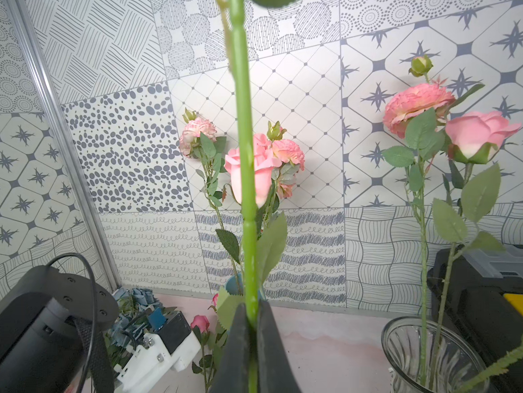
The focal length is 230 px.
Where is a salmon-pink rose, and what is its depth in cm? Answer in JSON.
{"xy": [423, 97], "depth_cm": 30.6}
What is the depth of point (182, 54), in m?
0.55
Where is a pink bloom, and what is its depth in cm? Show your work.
Location: (286, 149)
Edges: (272, 144), (304, 158)
Span in the image = √((304 − 272)² + (158 − 144)²) = 35 px
True span ≈ 6.2 cm
Distance = focal length × true span ÷ span in the image = 230 × 6.2 ÷ 35 = 40.7 cm
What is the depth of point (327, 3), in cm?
44.1
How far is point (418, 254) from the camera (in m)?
0.53
